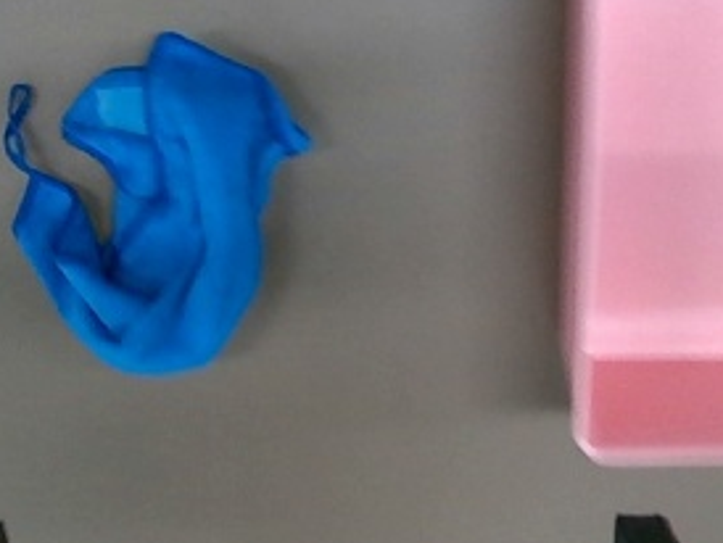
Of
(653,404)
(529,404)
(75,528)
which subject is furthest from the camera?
(75,528)

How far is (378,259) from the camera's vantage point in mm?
569

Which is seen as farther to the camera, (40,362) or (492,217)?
(40,362)

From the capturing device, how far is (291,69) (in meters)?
0.537

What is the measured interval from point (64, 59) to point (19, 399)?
0.662ft

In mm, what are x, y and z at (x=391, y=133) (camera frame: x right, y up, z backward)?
(16, 75, -546)

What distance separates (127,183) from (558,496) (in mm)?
305

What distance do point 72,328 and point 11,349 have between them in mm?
63

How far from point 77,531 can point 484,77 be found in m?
0.361

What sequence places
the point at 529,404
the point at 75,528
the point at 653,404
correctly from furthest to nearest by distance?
the point at 75,528
the point at 529,404
the point at 653,404

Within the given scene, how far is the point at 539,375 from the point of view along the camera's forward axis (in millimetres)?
585

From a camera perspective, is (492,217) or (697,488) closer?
(492,217)

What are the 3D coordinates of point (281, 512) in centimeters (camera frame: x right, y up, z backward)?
(-4.7, -14.1, -62.1)

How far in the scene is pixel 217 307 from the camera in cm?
55.0

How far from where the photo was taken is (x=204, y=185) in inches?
20.63

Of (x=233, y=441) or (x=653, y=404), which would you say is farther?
(x=233, y=441)

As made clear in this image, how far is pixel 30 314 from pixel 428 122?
25.2cm

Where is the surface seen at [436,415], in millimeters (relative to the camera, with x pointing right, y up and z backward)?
(43, -81, -596)

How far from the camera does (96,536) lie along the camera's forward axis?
0.631 meters

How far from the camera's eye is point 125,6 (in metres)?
0.531

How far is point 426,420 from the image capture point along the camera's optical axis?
0.598m

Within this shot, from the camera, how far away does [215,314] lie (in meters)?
0.551

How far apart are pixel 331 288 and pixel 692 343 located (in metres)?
0.205
